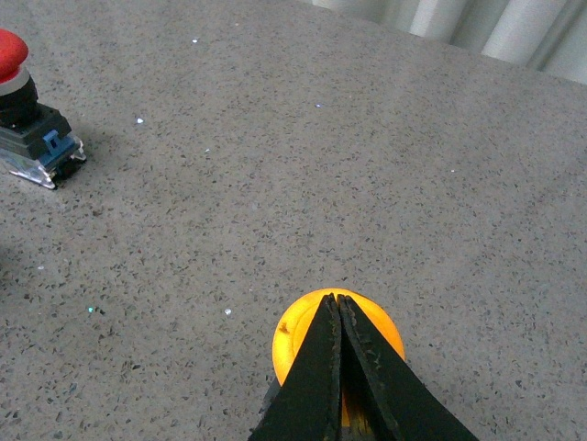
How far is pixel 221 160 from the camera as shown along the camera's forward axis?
24.4 centimetres

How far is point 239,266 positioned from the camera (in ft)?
0.652

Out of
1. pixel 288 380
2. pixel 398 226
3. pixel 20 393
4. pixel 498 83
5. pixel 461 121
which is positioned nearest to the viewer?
pixel 288 380

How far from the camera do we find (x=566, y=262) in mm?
227

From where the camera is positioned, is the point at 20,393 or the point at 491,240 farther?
the point at 491,240

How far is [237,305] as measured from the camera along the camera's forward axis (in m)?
0.186

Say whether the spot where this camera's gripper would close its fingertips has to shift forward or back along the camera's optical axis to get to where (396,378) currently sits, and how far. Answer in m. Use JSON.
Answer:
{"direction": "back", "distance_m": 0.032}

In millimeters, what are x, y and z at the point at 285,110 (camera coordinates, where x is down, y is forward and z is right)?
(-88, 283, -6)

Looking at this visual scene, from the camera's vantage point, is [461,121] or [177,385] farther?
[461,121]

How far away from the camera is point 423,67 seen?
347 mm

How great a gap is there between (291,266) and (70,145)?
14.9 centimetres

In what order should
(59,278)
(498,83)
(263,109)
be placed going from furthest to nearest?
(498,83) → (263,109) → (59,278)

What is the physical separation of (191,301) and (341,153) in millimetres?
146

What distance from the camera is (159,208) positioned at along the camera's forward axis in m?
0.215

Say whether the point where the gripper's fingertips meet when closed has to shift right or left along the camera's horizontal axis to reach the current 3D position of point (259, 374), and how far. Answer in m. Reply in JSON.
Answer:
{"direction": "left", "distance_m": 0.024}

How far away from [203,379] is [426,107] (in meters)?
0.270

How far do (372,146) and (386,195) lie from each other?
47mm

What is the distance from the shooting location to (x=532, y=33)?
1.205 feet

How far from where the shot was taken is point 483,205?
248 millimetres

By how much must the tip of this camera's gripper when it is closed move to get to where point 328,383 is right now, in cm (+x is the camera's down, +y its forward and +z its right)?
(0.7, -3.3, -0.1)

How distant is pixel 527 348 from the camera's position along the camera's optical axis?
0.624 ft

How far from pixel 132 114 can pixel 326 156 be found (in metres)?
0.143

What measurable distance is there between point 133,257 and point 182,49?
0.693ft

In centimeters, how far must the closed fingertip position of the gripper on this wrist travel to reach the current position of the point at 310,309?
0.7

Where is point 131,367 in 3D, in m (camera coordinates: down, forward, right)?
(0.064, 0.163, -0.073)

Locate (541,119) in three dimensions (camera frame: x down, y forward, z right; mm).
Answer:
(-92, 318, 218)

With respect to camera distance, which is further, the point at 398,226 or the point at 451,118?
the point at 451,118
